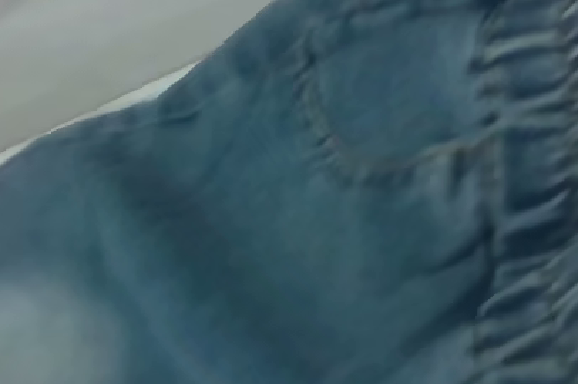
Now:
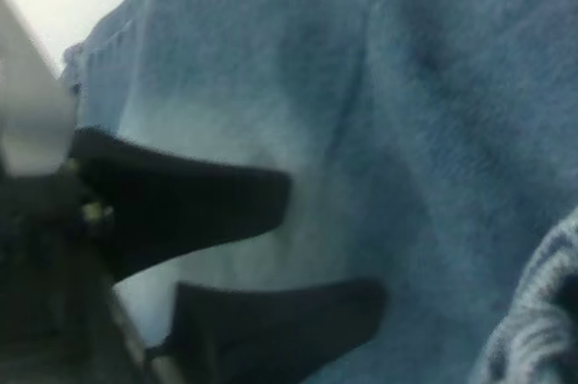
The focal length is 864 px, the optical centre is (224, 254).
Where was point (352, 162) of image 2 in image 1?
[119, 313]
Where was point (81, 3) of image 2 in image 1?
out of view
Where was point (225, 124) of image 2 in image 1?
[35, 302]
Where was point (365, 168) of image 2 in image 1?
[127, 316]
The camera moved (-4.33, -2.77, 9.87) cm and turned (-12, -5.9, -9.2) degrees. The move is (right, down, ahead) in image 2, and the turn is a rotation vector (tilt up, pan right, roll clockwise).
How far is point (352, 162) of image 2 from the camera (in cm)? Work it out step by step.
In image 1: (119, 313)
Lens distortion: small
Without the rotation = (119, 313) rotated by (12, 5.9, 9.2) degrees = (214, 121)
Disparity in x = 214 - 352 = -138 px
Pixels from centre = 214 - 224 = -10 px
Depth = (focal length * move right - pixels from centre * move ahead) / disparity = (864 * (-4.33) - (-10) * 9.87) / (-138) = (-3741.12 - (-98.7)) / (-138) = -3642.42 / (-138) = 26.4 cm
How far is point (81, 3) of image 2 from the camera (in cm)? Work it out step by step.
In image 1: out of view, so can't triangulate
Depth: about 52.2 cm
